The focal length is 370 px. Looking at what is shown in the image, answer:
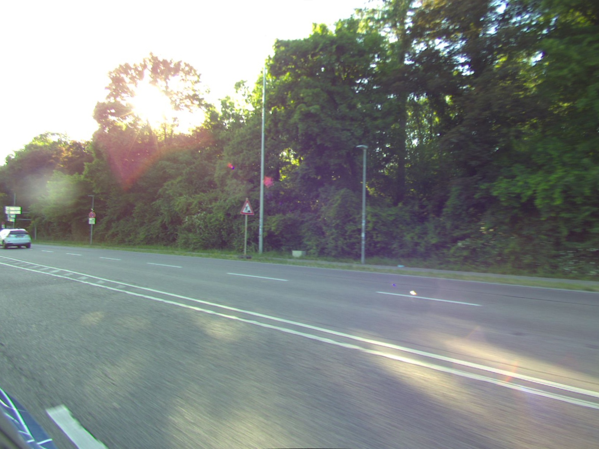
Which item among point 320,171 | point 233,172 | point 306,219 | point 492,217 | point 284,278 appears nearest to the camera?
point 284,278

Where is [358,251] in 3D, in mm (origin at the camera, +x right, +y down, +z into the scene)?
(2881, 1293, 18190)

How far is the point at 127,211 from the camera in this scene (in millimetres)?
39074

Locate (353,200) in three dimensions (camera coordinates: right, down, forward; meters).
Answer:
(2.75, -1.20, 18.96)

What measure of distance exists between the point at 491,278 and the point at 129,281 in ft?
35.3

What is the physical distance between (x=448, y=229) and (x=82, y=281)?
1382 cm

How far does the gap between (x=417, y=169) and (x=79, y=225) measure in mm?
43520

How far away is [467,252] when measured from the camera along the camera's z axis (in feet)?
48.0

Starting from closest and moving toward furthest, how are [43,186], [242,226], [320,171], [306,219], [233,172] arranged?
[320,171]
[306,219]
[242,226]
[233,172]
[43,186]

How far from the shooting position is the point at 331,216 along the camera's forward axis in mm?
19278

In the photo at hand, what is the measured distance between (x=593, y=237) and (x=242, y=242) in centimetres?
1831

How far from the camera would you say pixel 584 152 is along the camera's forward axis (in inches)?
523

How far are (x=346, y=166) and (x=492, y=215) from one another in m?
10.1

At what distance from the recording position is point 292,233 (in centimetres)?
2275

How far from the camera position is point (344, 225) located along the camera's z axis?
62.8 feet

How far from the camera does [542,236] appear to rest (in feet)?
43.3

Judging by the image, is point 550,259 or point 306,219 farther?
point 306,219

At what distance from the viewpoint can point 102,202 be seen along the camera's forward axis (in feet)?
144

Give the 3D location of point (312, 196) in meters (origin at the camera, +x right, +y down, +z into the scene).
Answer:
(0.78, -1.56, 21.47)

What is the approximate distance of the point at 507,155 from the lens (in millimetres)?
15089

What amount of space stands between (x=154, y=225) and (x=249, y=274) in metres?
23.7

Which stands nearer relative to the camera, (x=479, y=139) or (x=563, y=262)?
(x=563, y=262)

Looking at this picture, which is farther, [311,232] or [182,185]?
[182,185]
